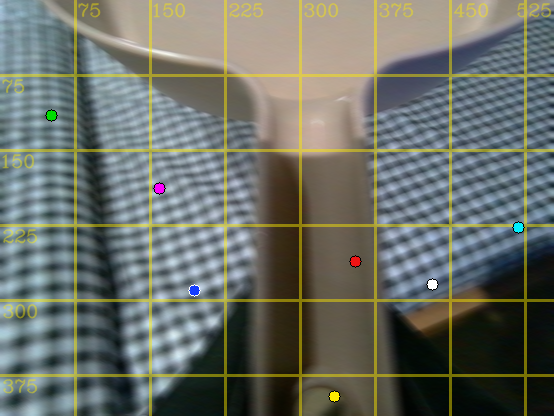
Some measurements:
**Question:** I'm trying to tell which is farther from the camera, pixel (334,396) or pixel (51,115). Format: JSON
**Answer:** {"value": "pixel (51,115)"}

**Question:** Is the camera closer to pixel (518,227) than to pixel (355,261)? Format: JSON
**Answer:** {"value": false}

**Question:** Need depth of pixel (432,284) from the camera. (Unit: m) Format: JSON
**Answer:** {"value_m": 0.401}

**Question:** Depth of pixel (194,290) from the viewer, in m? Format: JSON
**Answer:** {"value_m": 0.370}

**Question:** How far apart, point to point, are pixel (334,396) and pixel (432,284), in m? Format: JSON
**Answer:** {"value_m": 0.369}

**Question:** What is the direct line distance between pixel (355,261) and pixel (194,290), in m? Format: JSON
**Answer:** {"value_m": 0.315}

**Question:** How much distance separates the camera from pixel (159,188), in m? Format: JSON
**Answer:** {"value_m": 0.446}

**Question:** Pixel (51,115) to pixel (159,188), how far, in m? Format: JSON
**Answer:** {"value_m": 0.158}

